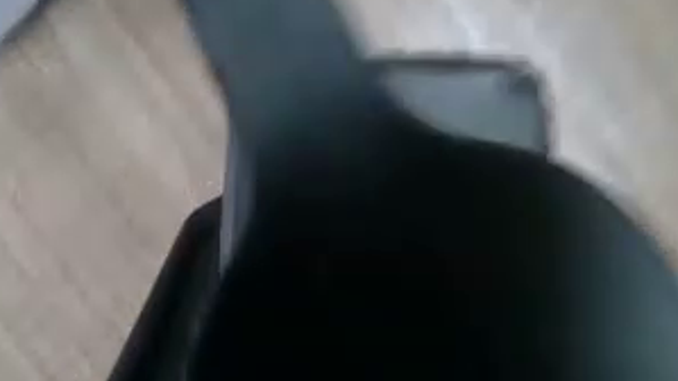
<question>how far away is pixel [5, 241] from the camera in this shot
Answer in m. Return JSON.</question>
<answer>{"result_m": 0.174}</answer>
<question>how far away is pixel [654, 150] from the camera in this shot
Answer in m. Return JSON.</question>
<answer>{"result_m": 0.183}</answer>
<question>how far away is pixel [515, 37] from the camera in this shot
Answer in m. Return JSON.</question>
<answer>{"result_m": 0.180}</answer>
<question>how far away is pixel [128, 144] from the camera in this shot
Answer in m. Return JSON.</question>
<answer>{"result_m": 0.175}</answer>
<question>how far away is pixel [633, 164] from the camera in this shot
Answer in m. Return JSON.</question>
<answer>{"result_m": 0.183}</answer>
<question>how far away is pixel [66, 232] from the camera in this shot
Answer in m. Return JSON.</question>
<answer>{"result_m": 0.174}</answer>
